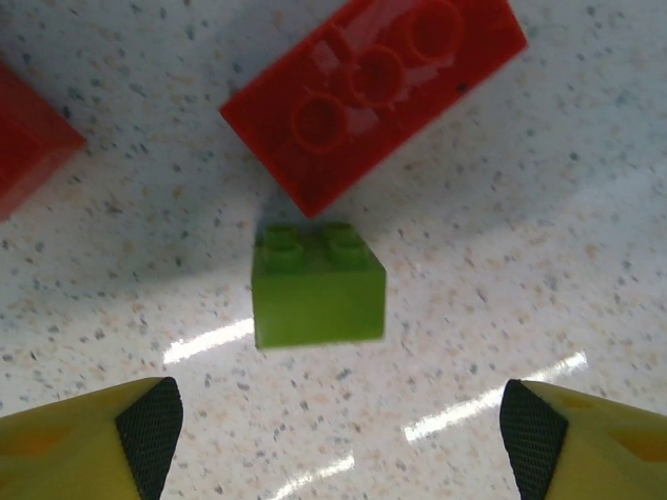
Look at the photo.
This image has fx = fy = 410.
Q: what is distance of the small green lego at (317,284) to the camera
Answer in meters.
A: 0.094 meters
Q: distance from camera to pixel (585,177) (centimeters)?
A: 13.0 centimeters
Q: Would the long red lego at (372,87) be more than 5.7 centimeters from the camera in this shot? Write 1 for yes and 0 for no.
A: 1
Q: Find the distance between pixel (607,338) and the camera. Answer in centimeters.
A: 15.4 centimeters
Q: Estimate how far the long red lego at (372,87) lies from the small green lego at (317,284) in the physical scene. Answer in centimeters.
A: 4.6 centimeters
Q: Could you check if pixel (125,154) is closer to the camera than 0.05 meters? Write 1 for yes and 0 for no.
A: 0
